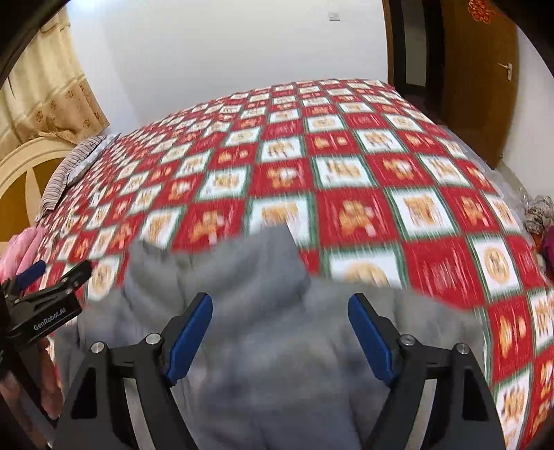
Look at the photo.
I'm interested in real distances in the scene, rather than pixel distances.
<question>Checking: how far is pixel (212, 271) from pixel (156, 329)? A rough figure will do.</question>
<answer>Roughly 8 centimetres</answer>
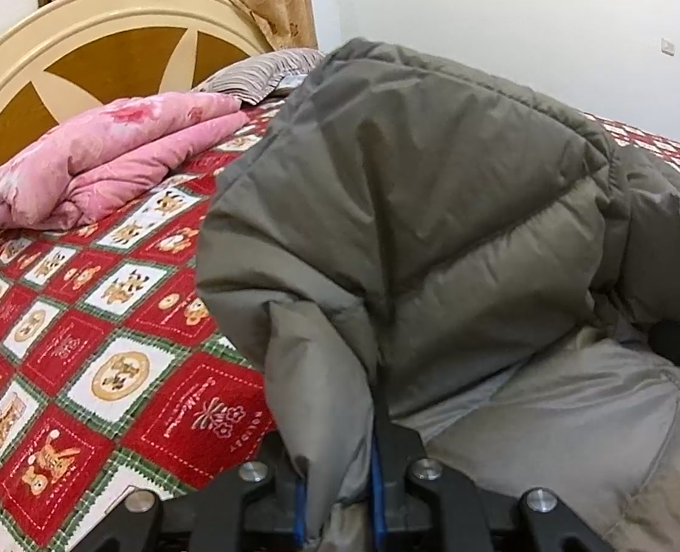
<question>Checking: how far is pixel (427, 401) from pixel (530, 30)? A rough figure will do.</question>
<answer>Roughly 229 centimetres</answer>
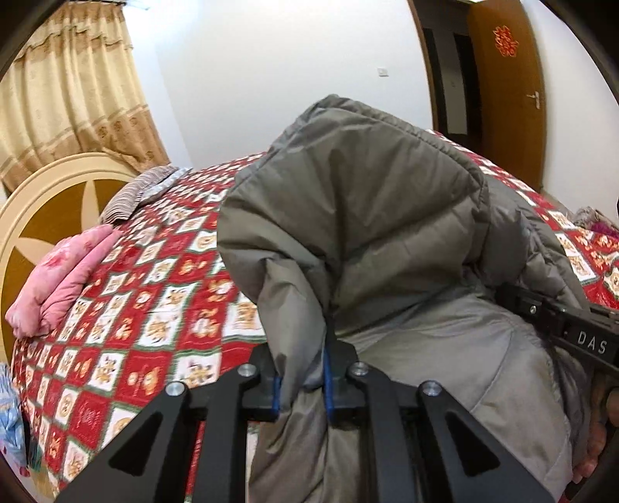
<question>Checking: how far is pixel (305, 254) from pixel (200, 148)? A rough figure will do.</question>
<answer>Roughly 247 centimetres</answer>
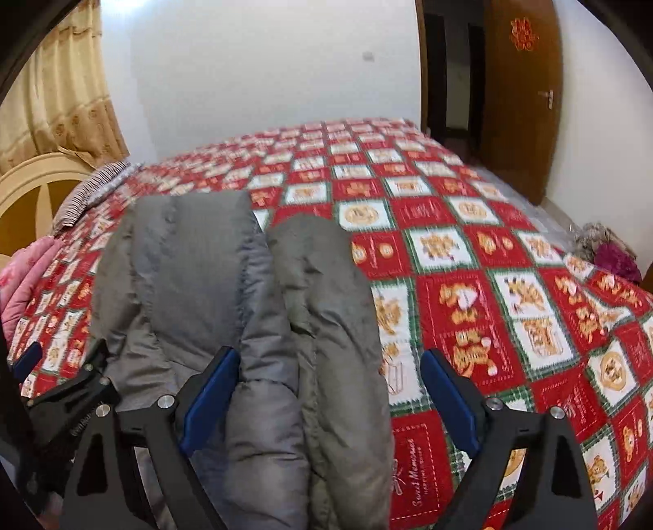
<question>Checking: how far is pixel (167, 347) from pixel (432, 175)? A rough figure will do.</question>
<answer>Roughly 53 centimetres</answer>
